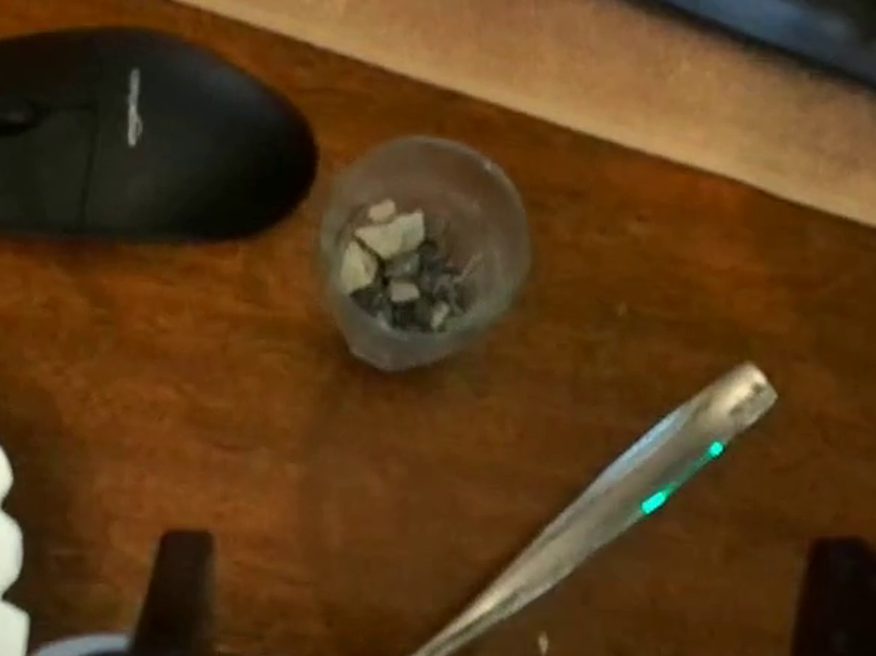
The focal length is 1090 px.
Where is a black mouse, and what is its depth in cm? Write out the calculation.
Position in the image: (115, 137)
Edge pixels: (127, 28), (127, 239)
Span in pixels = 239 - 28 = 211 px
True span: about 5.9 cm
Distance from the camera = focal length * true span / span in pixels = 1090 * 5.9 / 211 = 30.5 cm
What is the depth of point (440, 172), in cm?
27.2
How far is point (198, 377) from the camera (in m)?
0.317
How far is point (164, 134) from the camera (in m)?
0.296
